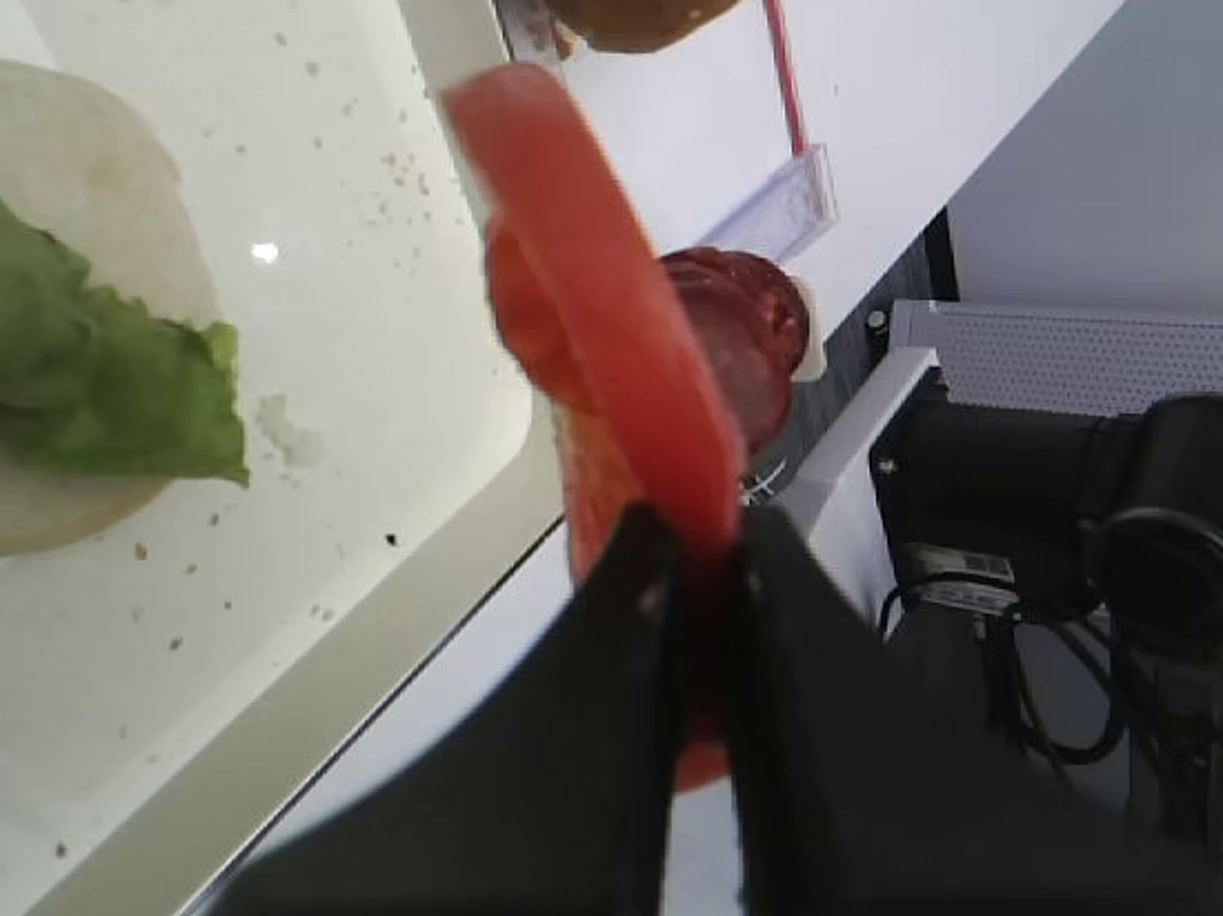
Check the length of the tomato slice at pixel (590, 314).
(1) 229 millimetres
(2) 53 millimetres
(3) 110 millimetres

2

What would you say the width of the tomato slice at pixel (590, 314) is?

17 millimetres

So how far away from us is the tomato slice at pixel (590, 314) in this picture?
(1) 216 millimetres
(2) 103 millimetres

2

